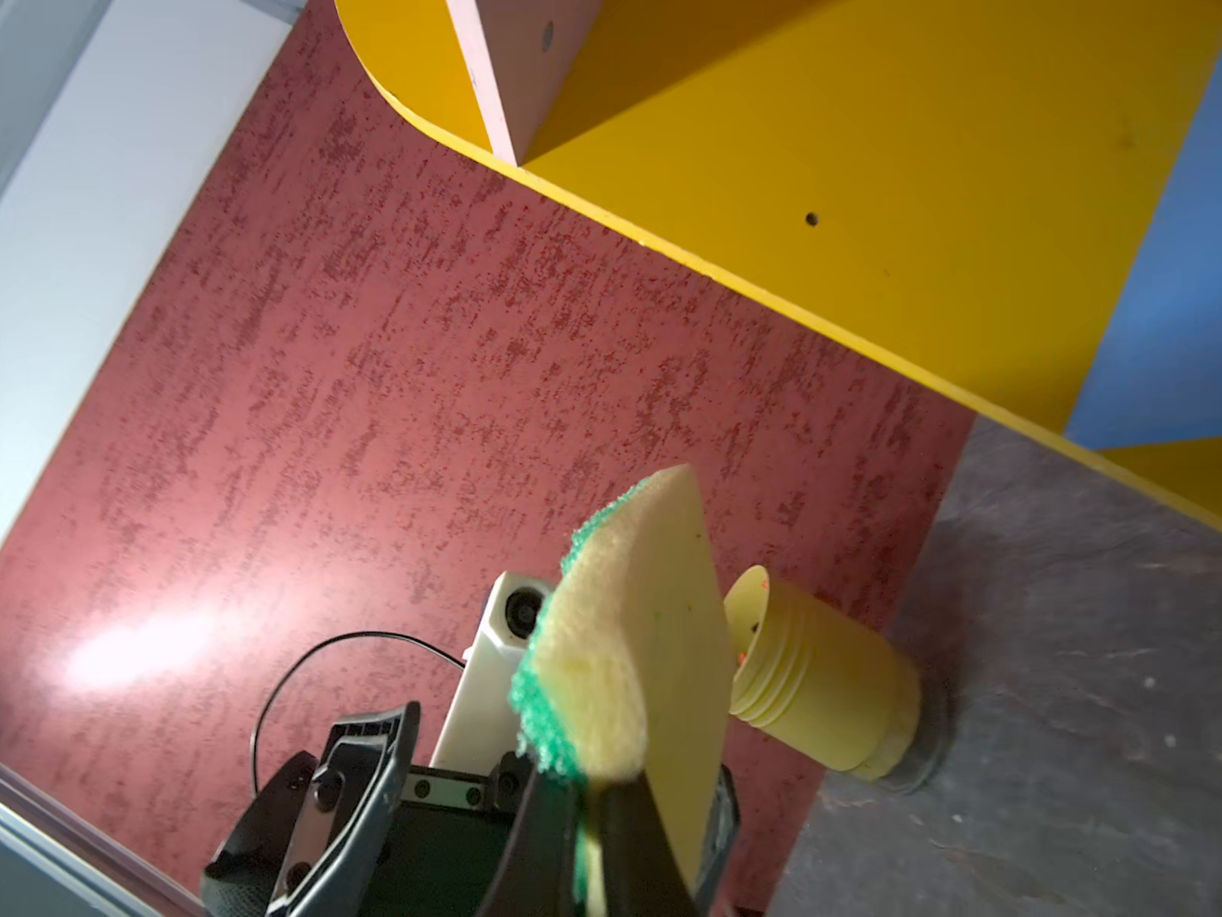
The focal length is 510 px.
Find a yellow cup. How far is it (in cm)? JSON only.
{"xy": [826, 685], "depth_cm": 37.9}
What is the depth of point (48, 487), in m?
0.627
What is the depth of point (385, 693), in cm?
58.2
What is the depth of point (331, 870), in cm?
12.6
